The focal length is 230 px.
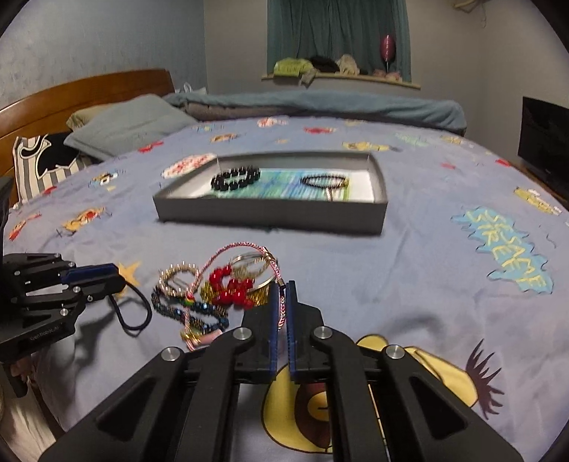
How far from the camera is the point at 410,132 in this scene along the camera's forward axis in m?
0.763

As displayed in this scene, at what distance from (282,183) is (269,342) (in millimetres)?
300

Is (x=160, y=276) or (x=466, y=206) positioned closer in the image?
(x=160, y=276)

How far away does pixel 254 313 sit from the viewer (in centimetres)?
9.3

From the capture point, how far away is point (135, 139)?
762 millimetres

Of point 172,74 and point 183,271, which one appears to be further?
point 172,74

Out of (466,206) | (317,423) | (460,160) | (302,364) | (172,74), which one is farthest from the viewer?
(172,74)

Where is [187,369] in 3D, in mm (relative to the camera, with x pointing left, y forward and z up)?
(33, 63, -47)

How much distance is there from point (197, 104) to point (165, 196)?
1.220 metres

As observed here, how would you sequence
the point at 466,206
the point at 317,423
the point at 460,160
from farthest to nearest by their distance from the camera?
1. the point at 460,160
2. the point at 466,206
3. the point at 317,423

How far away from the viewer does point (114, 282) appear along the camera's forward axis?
153mm

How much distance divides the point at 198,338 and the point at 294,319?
0.085m

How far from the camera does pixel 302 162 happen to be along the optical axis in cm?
39.2

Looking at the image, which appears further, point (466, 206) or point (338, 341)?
point (466, 206)

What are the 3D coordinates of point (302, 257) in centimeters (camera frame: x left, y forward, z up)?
(-1.6, 19.7, -2.3)

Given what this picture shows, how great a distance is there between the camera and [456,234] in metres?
0.206

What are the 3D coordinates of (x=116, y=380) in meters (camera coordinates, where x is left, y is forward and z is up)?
(0.120, 0.104, -0.108)

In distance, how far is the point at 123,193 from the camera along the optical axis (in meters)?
0.397

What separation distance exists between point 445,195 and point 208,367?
367 mm

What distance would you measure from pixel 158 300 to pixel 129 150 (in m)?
0.835

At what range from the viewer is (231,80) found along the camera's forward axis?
82.09 inches

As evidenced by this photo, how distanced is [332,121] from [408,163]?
2.204ft

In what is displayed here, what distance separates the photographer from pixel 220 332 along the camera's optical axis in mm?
138
